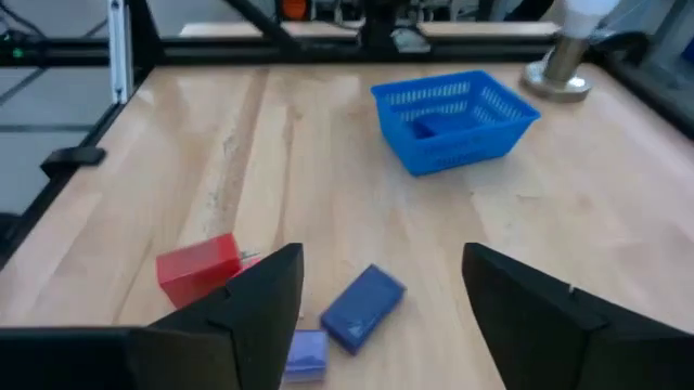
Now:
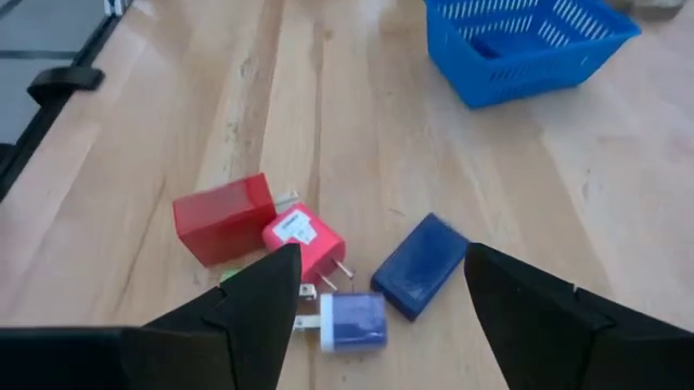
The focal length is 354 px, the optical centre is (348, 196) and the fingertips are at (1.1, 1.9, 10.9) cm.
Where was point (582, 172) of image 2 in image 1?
[504, 226]
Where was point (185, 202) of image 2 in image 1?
[167, 256]
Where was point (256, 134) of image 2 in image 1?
[233, 201]
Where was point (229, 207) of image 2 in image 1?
[203, 260]
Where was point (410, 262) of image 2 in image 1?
[352, 305]
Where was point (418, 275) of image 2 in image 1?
[357, 315]
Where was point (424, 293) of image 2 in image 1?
[362, 330]
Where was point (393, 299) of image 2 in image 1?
[336, 335]
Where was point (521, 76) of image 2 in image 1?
[451, 150]
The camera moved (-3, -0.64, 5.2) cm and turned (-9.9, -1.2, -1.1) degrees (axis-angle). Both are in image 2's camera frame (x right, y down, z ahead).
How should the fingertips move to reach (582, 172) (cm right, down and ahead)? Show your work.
In image 1: (504, 226)
Lens distortion: small
Corrected for the turn = (504, 226) rotated by (9.9, 1.2, 1.1) degrees = (513, 168)
Shift in x = 513 - 582 = -69 px
Pixels from centre = 513 - 348 = 165 px
Depth = (focal length × move right - pixels from centre × move ahead) / shift = (354 × (-3) - 165 × 5.2) / (-69) = (-1062 - 858) / (-69) = -1920 / (-69) = 27.8 cm
Right of the camera ≈ 18.6 cm
Down from the camera ≈ -1.9 cm
From the fingertips = (right, down, depth) - fingertips = (18.6, -1.9, 27.8) - (1.1, 1.9, 10.9) = (17.5, -3.8, 16.9) cm
If I closed now, would that point be between the fingertips? no
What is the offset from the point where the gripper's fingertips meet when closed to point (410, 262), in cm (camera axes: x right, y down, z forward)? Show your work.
In image 1: (352, 305)
Lens distortion: small
Corrected for the turn = (352, 305) rotated by (9.9, 1.2, 1.1) degrees = (358, 241)
Shift in x = 358 - 410 = -52 px
Pixels from centre = 358 - 348 = 10 px
Depth = (focal length × move right - pixels from centre × move ahead) / shift = (354 × (-3) - 10 × 5.2) / (-52) = (-1062 - 52) / (-52) = -1114 / (-52) = 21.4 cm
Right of the camera = (x - centre x) × depth / focal length = (410 - 348) × 21.4 / 354 = 3.7 cm
Down from the camera = (y - centre y) × depth / focal length = (262 - 196) × 21.4 / 354 = 4.0 cm
From the fingertips = (right, down, depth) - fingertips = (3.7, 4.0, 21.4) - (1.1, 1.9, 10.9) = (2.6, 2.1, 10.5) cm
If I closed now, would that point be between the fingertips? no
